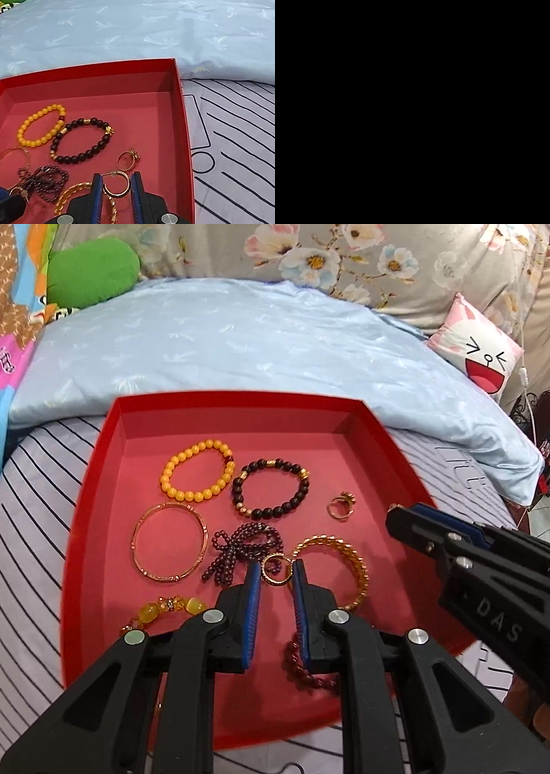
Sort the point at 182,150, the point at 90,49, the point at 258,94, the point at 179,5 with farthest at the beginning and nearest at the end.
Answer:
1. the point at 179,5
2. the point at 90,49
3. the point at 258,94
4. the point at 182,150

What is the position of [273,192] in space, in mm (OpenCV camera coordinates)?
(129, 71, 153)

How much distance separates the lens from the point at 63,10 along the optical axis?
443 millimetres

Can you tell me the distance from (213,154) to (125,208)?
9.7cm

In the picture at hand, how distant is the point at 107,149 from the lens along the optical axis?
206mm

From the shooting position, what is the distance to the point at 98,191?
98 mm

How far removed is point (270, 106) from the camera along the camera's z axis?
0.734 ft

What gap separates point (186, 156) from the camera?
0.15 metres

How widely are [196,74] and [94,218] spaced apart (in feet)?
0.71

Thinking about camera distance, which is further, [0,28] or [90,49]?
[0,28]

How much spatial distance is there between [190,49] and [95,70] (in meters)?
0.13

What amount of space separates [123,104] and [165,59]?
0.234 ft

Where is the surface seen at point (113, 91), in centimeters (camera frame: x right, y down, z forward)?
(-2.9, -2.6, 25.5)

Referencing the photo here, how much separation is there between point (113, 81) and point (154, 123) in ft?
0.23

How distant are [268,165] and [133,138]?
14.4 centimetres

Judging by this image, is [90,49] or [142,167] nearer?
[142,167]

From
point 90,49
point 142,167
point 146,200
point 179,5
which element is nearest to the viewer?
point 146,200

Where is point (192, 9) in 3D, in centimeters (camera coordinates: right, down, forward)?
(11.2, -20.2, 36.5)

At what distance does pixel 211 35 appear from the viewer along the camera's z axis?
0.29 meters

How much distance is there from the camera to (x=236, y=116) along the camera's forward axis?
0.714ft

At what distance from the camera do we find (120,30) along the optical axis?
0.32m

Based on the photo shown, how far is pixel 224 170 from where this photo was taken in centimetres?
17.6

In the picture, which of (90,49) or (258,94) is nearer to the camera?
(258,94)
